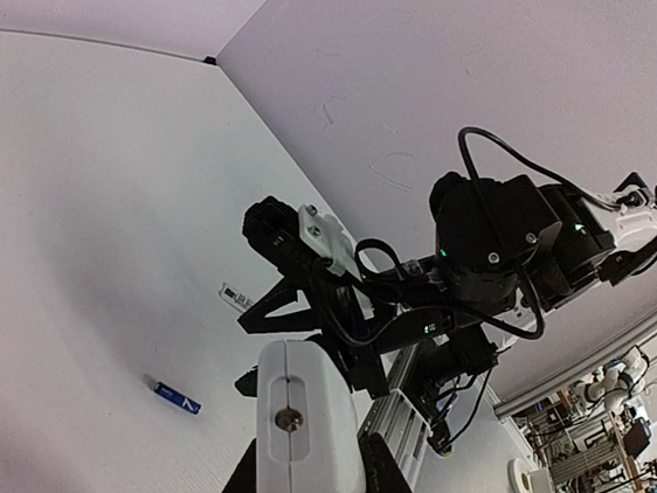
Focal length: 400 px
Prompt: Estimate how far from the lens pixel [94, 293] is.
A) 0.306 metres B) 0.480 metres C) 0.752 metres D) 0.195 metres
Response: A

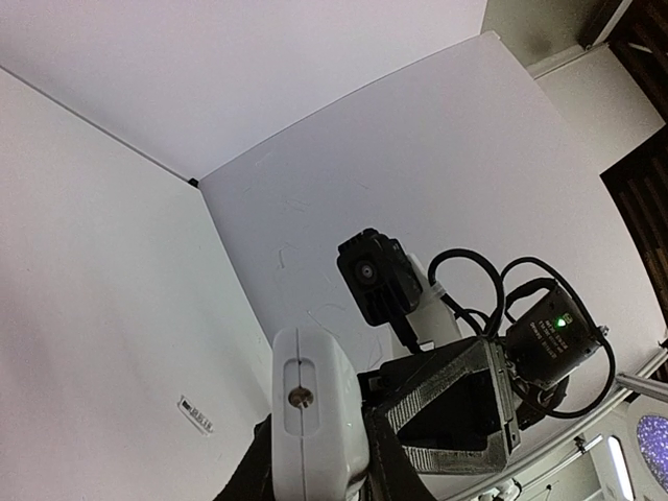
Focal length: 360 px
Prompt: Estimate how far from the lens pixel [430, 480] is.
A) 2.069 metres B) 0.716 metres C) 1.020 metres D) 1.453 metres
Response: B

